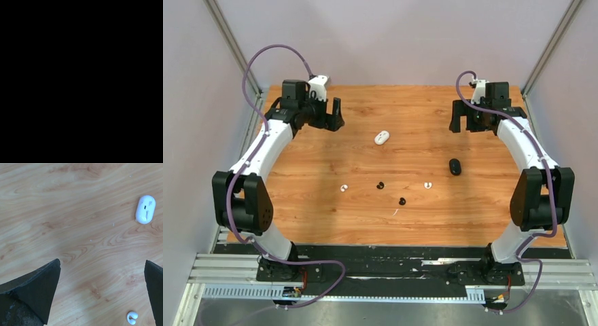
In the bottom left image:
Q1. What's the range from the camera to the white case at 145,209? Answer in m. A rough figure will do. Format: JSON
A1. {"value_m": 0.31}

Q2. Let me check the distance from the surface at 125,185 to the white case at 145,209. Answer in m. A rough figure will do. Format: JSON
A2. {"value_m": 0.08}

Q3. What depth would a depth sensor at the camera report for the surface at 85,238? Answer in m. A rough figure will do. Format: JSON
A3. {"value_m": 0.33}

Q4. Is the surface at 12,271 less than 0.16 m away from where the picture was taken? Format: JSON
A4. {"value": false}

